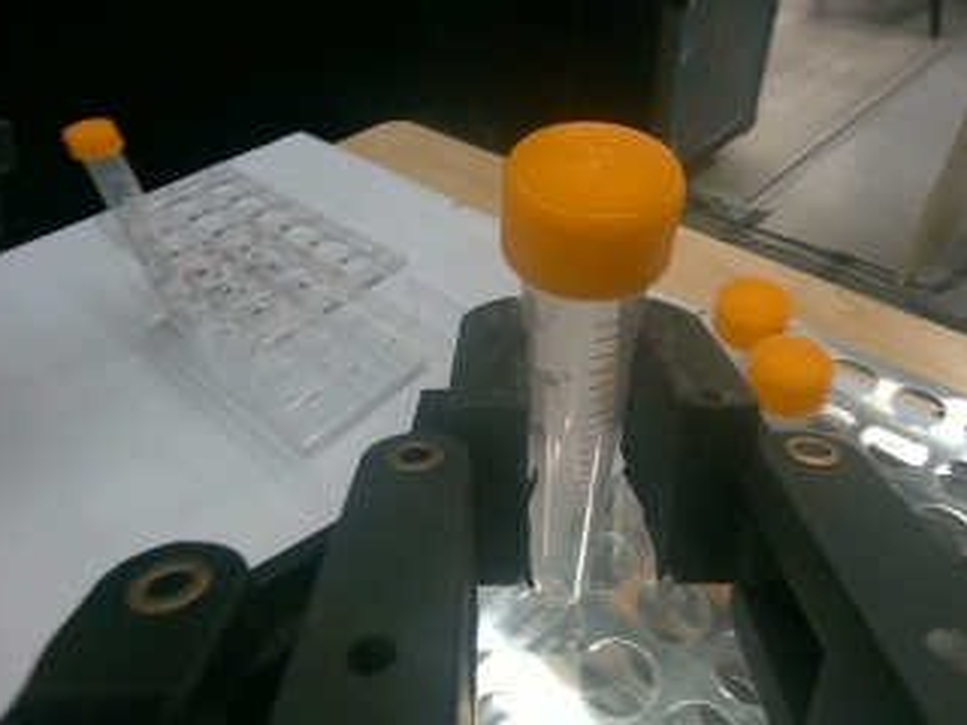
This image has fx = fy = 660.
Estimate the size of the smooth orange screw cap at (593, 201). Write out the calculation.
Physical span: about 2.0 cm
Endpoints: (593, 122), (593, 300)
Span in the image = 300 - 122 = 178 px
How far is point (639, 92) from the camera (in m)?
1.461
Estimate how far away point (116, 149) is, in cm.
30.6
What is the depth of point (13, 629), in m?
0.252
